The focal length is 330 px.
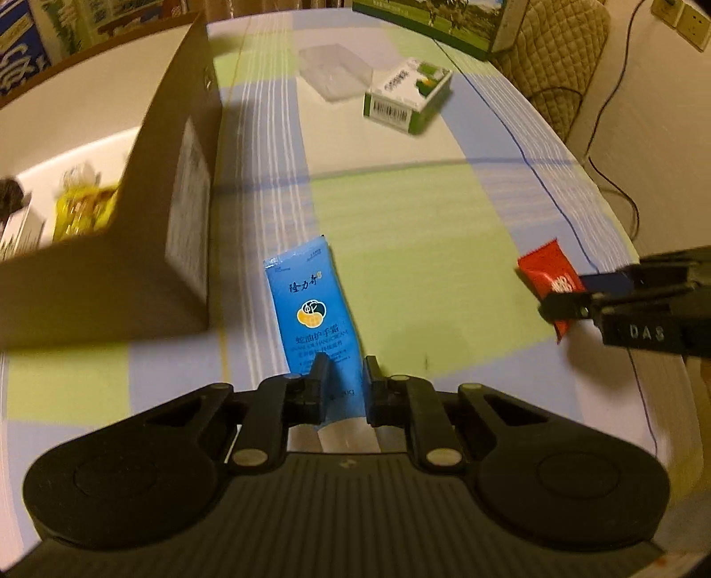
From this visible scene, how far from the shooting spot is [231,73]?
13.18 inches

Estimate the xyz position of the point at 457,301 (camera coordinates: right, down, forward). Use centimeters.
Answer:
(7.4, 1.3, 21.3)

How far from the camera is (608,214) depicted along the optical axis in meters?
0.267

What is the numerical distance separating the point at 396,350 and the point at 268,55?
400 mm

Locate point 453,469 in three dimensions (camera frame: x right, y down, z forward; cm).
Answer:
(2.1, 3.7, 5.6)

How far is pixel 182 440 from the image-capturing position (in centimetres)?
6.1

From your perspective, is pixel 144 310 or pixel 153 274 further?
pixel 144 310

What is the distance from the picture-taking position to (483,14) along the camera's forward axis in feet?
1.065

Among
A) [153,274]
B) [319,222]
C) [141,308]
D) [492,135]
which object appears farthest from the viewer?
[492,135]

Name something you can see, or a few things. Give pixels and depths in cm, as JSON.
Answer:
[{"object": "blue tube", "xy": [311, 312], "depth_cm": 18.7}]

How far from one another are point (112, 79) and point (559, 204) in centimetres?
45.1

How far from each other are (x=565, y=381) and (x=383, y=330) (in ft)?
0.446

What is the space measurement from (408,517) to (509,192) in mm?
285

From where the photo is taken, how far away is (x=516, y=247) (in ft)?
0.780

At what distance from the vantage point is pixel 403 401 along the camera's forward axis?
95mm

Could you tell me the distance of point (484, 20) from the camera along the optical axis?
1.084 feet

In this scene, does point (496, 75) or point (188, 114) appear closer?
point (188, 114)

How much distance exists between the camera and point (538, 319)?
0.686ft
